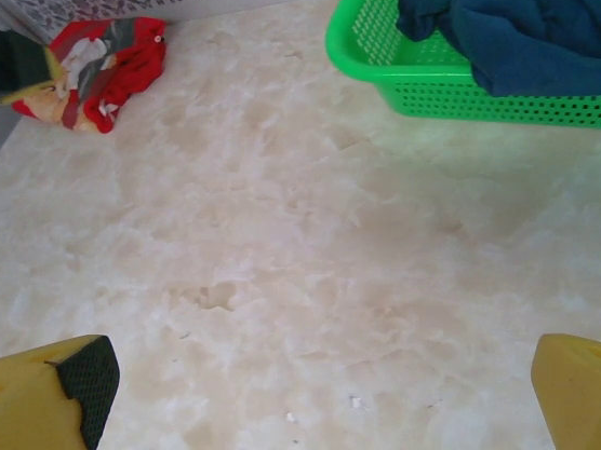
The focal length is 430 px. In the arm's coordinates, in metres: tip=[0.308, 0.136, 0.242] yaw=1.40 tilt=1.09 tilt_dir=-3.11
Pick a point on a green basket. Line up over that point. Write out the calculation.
Green basket: at (349, 45)
Spot straight below the gripper: (451, 437)
Error right in the picture: about -0.027 m
Error up in the picture: about 0.298 m
Picture right, in the arm's axes = (cos(yaw), sin(yaw)) = (cos(1.40), sin(1.40)) = (0.170, 0.985)
Picture up, in the arm's axes = (-sin(yaw), cos(yaw)) = (-0.985, 0.170)
Move = error right * picture right + error up * picture up = -0.027 * (0.170, 0.985) + 0.298 * (-0.985, 0.170) = (-0.298, 0.024) m
Goal = tip + move = (0.308, 0.136) + (-0.298, 0.024) = (0.010, 0.160) m
Length of the move = sqrt((-0.298)^2 + 0.024^2) = 0.299 m
Already lined up (within 0.02 m)? 0.299 >= 0.02, so no
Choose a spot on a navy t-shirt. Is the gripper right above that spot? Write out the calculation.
Navy t-shirt: at (538, 18)
Spot straight below the gripper: (451, 437)
Error right in the picture: about 0.112 m
Error up in the picture: about 0.235 m
Picture right, in the arm's axes = (cos(yaw), sin(yaw)) = (cos(1.40), sin(1.40)) = (0.170, 0.985)
Picture up, in the arm's axes = (-sin(yaw), cos(yaw)) = (-0.985, 0.170)
Move = error right * picture right + error up * picture up = 0.112 * (0.170, 0.985) + 0.235 * (-0.985, 0.170) = (-0.212, 0.150) m
Goal = tip + move = (0.308, 0.136) + (-0.212, 0.150) = (0.096, 0.286) m
Length of the move = sqrt((-0.212)^2 + 0.150^2) = 0.260 m
Lined up (within 0.02 m)? 0.260 >= 0.02, so no
